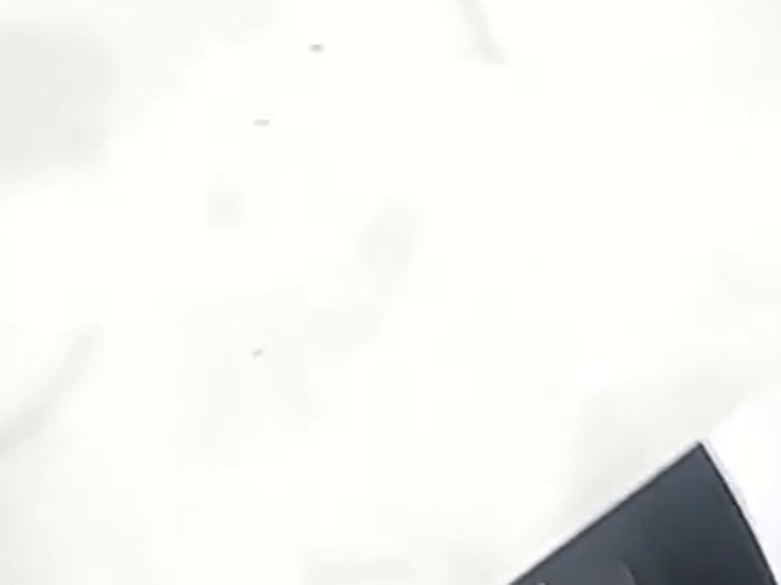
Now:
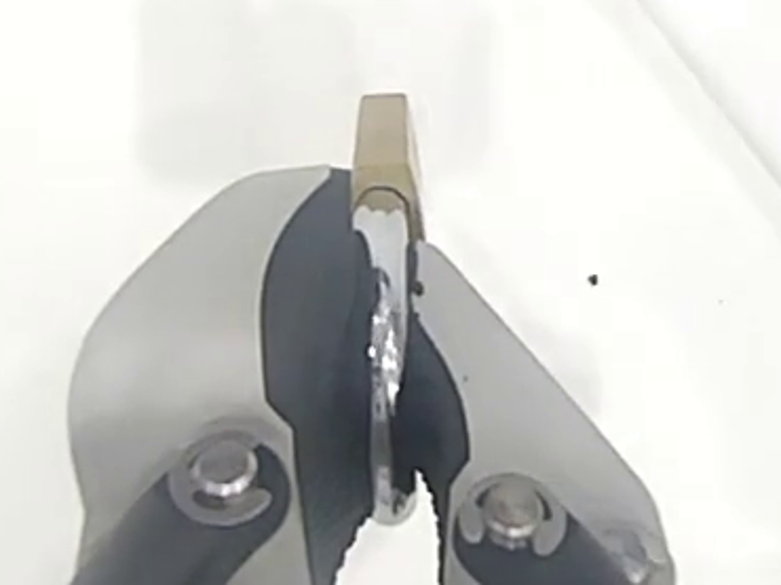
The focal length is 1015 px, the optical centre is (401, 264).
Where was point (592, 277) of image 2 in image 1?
[331, 57]
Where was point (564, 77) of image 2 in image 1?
out of view
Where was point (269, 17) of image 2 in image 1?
out of view
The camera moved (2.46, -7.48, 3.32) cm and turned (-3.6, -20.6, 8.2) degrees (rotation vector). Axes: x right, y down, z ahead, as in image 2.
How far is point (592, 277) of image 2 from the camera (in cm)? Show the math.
Match in image 1: (331, 57)
Lens distortion: small
Without the rotation = (331, 57) rotated by (3.6, 20.6, -8.2) degrees = (669, -34)
Parallax in y = -34 - 277 = -311 px
Pixels from centre = -34 - 264 = -298 px
Depth = (focal length × move down - pixels from centre × move ahead) / parallax = (1015 × (-7.48) - (-298) × 3.32) / (-311) = (-7592.2 - (-989.36)) / (-311) = -6602.84 / (-311) = 21.2 cm
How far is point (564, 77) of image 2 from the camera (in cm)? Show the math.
Match in image 1: out of view, so can't triangulate
Depth by eye ≈ 20.2 cm
